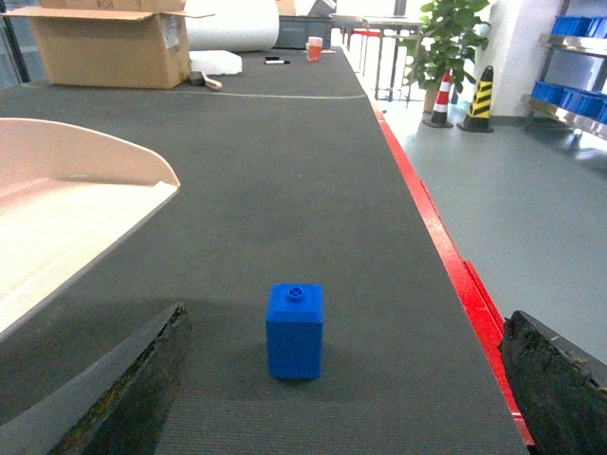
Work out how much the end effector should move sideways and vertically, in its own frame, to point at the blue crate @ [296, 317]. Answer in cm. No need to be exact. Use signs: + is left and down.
[+2, +14]
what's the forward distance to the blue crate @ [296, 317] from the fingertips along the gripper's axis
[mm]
150
